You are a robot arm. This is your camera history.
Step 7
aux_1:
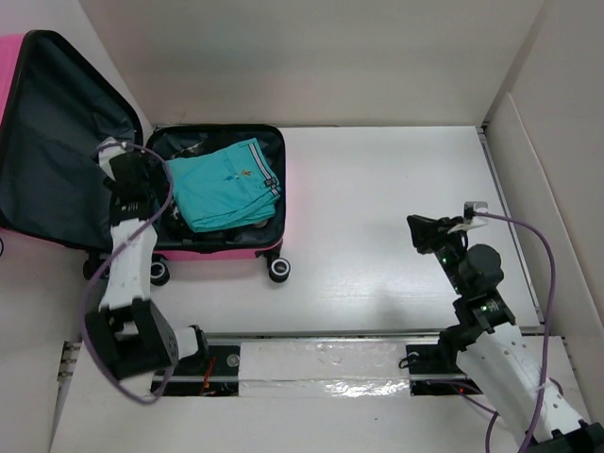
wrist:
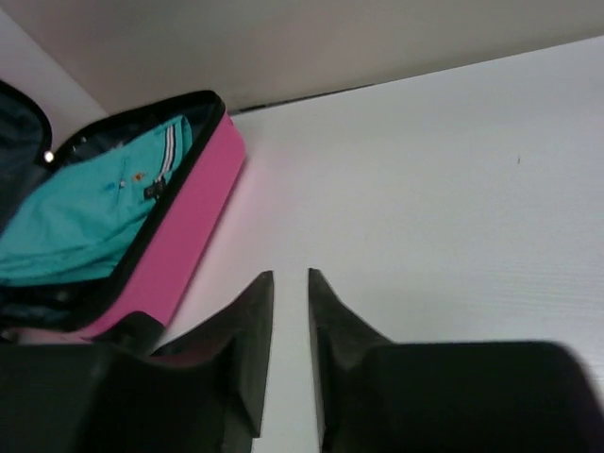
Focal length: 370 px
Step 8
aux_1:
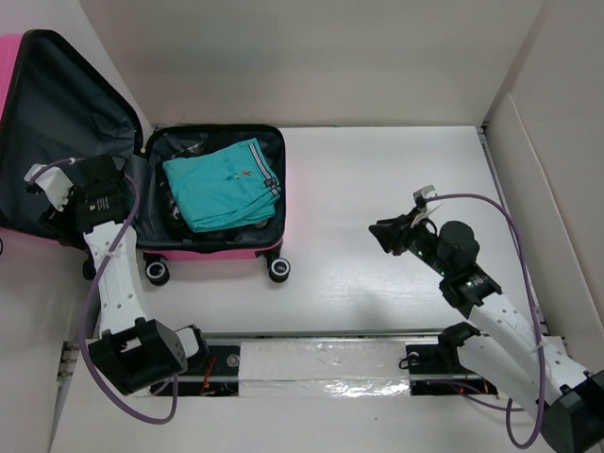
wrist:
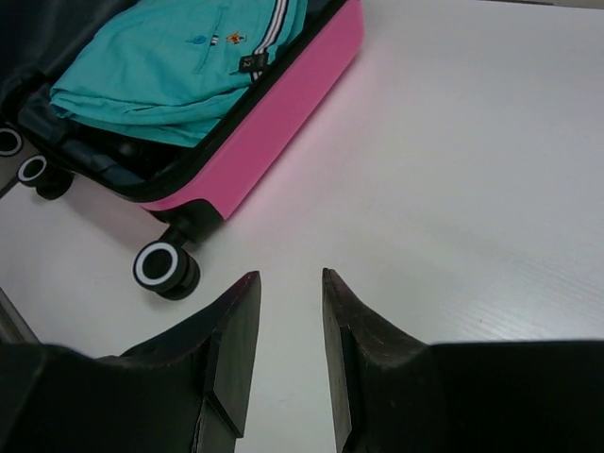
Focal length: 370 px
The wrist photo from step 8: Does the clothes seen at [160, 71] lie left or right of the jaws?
Left.
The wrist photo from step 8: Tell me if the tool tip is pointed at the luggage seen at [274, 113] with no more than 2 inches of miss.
No.
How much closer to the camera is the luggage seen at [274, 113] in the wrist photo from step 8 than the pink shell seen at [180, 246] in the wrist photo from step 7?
2.7 inches.
